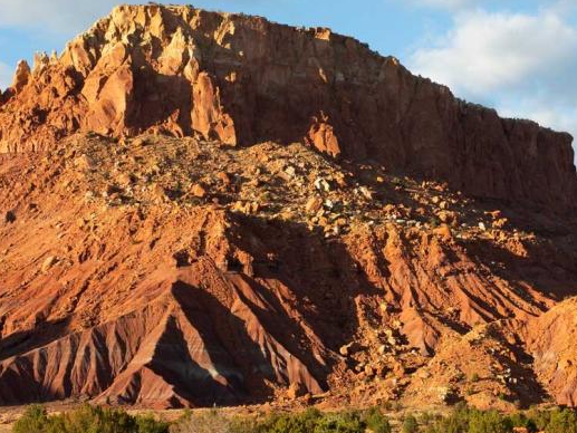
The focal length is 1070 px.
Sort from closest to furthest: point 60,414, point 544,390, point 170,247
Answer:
point 60,414
point 544,390
point 170,247

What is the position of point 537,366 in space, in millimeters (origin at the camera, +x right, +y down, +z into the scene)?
(15297, 9269, 65141)

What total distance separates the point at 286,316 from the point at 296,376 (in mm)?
6048

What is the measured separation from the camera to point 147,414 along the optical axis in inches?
1964

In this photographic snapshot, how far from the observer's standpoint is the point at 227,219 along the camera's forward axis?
250ft

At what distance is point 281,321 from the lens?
7072cm

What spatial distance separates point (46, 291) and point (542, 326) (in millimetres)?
32781

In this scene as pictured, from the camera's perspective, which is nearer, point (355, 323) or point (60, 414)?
point (60, 414)

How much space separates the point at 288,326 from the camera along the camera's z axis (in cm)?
7069

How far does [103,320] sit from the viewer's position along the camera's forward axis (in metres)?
68.9

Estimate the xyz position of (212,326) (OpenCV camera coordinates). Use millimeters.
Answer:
(-4661, 6877, 68568)

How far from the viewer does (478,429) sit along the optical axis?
45926mm

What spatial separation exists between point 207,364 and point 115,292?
997cm

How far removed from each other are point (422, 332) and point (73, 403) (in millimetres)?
23352

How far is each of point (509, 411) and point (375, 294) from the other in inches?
833

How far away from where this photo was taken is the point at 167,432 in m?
41.6

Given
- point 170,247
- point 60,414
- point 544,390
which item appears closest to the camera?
point 60,414

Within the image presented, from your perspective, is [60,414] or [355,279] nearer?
[60,414]

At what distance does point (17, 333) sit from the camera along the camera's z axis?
7016 centimetres

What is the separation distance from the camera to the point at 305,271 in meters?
77.2

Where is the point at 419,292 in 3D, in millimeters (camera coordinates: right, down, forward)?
(9308, 5458, 76048)

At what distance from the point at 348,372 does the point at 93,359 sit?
50.6 feet

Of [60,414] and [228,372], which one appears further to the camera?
[228,372]
